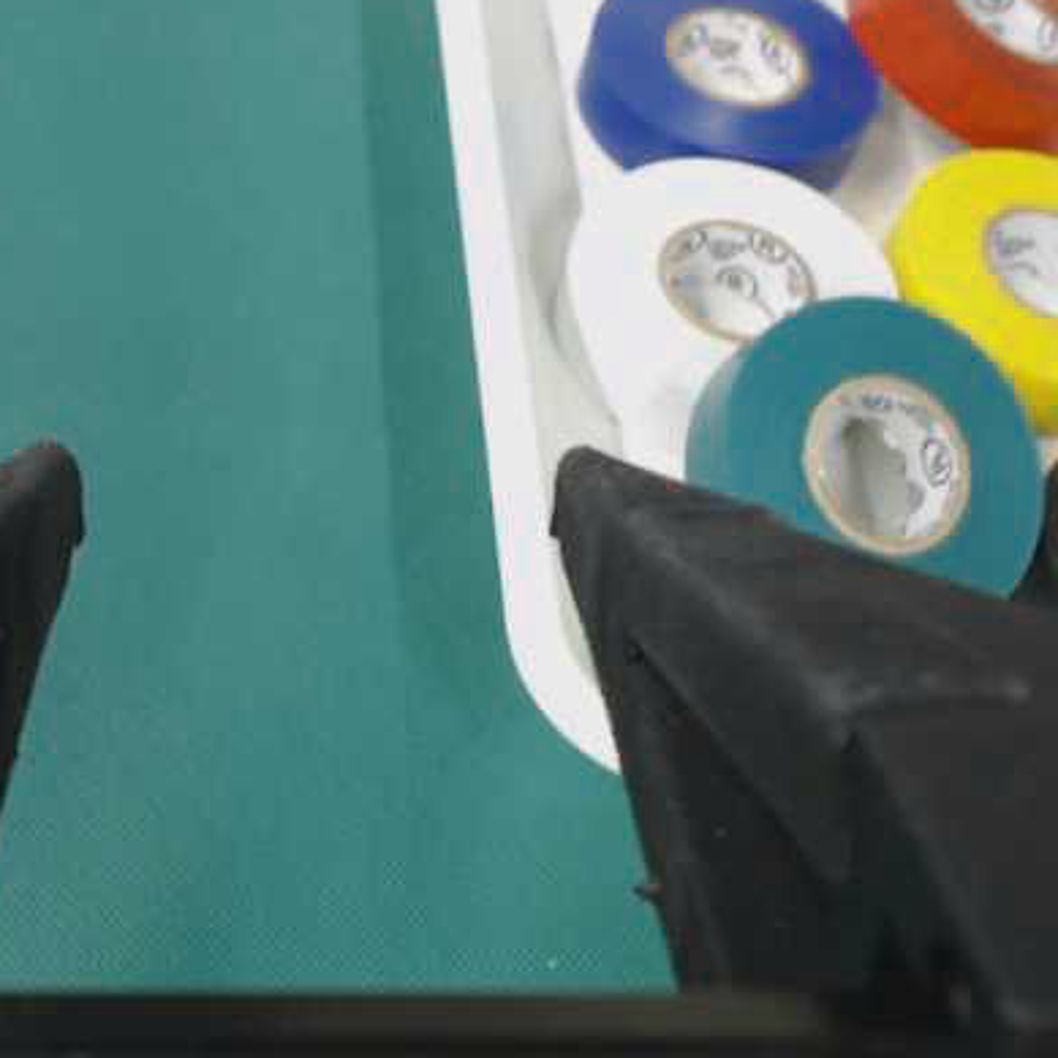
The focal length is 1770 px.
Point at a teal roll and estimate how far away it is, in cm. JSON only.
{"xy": [860, 420], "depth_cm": 37.1}
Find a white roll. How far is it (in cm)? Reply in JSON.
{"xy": [703, 254], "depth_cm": 41.2}
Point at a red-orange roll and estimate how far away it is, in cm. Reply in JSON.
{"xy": [964, 25], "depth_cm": 44.3}
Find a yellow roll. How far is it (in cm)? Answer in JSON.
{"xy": [1024, 248], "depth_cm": 42.6}
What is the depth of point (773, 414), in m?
0.351
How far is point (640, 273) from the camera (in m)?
0.394
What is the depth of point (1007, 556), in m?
0.355
